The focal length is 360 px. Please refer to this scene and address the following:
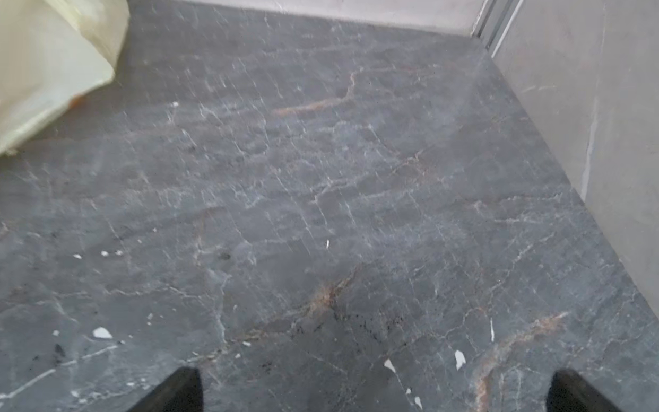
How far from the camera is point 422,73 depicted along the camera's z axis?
1.315 ft

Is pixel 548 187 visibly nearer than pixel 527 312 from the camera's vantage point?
No

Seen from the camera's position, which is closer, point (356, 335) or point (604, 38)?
point (356, 335)

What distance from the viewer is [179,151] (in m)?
0.30

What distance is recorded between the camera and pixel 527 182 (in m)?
0.33

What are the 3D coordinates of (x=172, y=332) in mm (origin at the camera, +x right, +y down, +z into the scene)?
(-87, 66, 223)

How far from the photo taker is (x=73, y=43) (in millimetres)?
226

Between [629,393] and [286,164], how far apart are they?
29.4 cm

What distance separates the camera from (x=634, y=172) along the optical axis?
12.73 inches

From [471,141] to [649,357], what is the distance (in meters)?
0.22

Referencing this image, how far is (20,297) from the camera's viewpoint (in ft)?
0.74

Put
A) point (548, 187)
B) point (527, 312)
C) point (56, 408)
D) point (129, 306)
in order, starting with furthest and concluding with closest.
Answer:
point (548, 187)
point (527, 312)
point (129, 306)
point (56, 408)

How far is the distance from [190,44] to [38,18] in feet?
0.54

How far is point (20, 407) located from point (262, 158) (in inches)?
7.34

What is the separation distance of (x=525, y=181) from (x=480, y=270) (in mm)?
118

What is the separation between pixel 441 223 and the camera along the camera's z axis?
288 millimetres

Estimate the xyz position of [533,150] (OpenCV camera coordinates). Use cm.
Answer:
(22.0, -5.5, 35.5)

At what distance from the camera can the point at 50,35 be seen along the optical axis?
222 mm

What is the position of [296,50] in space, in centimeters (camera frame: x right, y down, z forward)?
(-3.4, -16.1, 39.1)

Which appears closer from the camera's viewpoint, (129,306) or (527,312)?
(129,306)

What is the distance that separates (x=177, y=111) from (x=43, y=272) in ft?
0.47

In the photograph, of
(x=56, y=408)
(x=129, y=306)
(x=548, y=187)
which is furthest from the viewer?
(x=548, y=187)

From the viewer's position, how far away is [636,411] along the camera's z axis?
0.22 m
